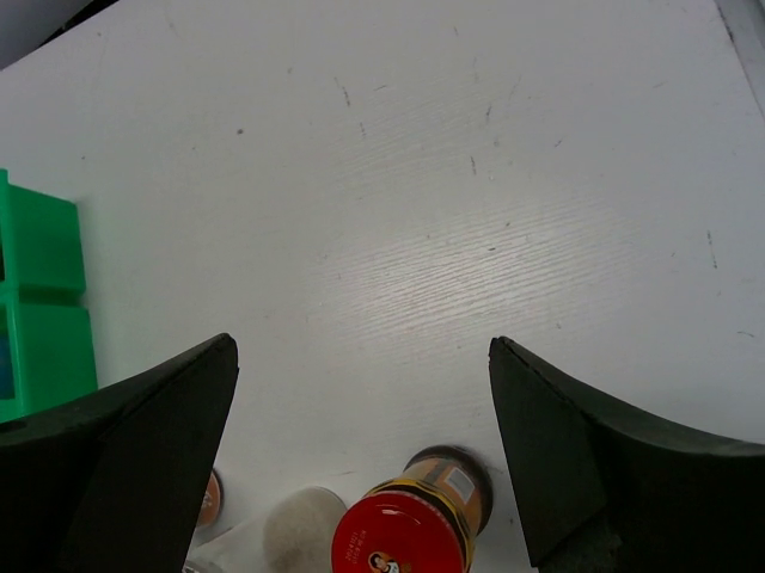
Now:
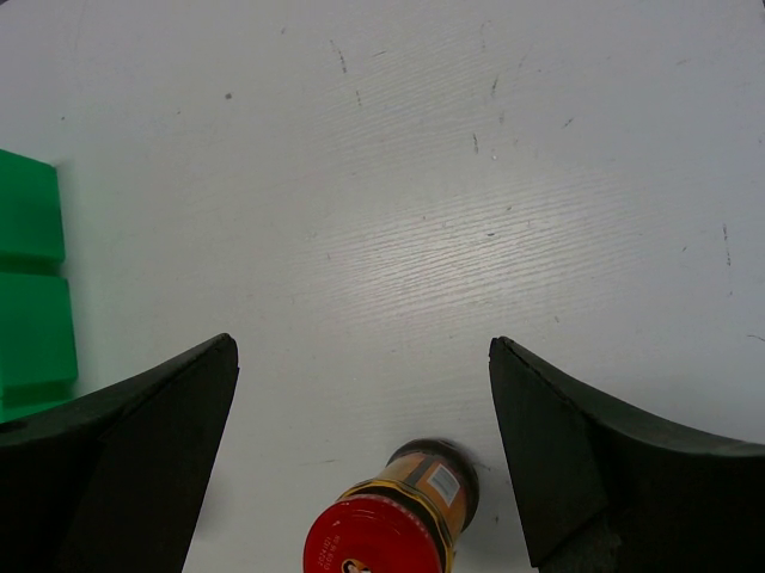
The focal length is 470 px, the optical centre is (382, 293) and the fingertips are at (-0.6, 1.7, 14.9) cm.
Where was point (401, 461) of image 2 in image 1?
[417, 465]
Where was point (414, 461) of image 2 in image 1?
[430, 464]
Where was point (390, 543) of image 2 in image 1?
[414, 534]
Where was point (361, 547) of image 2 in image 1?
[386, 540]
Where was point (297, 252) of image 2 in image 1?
[309, 274]
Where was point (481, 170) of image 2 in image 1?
[479, 190]
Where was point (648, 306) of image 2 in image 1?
[643, 309]
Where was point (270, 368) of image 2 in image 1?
[286, 385]
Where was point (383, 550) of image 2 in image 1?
[407, 542]
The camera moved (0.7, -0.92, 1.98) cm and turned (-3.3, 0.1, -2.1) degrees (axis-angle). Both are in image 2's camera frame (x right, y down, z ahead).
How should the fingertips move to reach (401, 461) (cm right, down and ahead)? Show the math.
Match in image 1: (417, 465)
Lens distortion: small
With the camera's turn undone = (417, 465) rotated by (3.3, -0.1, 2.1) degrees = (410, 436)
Parallax in y = 436 - 461 = -25 px
Pixels from centre = 436 - 293 = 143 px
Depth = (focal length × move down - pixels from centre × move ahead) / parallax = (470 × (-0.92) - 143 × 1.98) / (-25) = (-432.4 - 283.14) / (-25) = -715.54 / (-25) = 28.6 cm
Right of the camera = (x - centre x) × depth / focal length = (401 - 382) × 28.6 / 470 = 1.2 cm
Down from the camera = (y - centre y) × depth / focal length = (461 - 293) × 28.6 / 470 = 10.2 cm
From the fingertips = (right, down, depth) - fingertips = (1.2, 10.2, 28.6) - (-0.6, 1.7, 14.9) = (1.8, 8.5, 13.7) cm
Between the fingers? no
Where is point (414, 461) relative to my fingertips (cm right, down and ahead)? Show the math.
Match in image 1: (430, 464)
Lens distortion: small
With the camera's turn undone = (430, 464) rotated by (3.3, -0.1, 2.1) degrees = (423, 436)
Parallax in y = 436 - 461 = -25 px
Pixels from centre = 436 - 293 = 143 px
Depth = (focal length × move down - pixels from centre × move ahead) / parallax = (470 × (-0.92) - 143 × 1.98) / (-25) = (-432.4 - 283.14) / (-25) = -715.54 / (-25) = 28.6 cm
Right of the camera = (x - centre x) × depth / focal length = (414 - 382) × 28.6 / 470 = 1.9 cm
Down from the camera = (y - centre y) × depth / focal length = (461 - 293) × 28.6 / 470 = 10.2 cm
From the fingertips = (right, down, depth) - fingertips = (1.9, 10.2, 28.6) - (-0.6, 1.7, 14.9) = (2.5, 8.5, 13.7) cm
Between the fingers? no
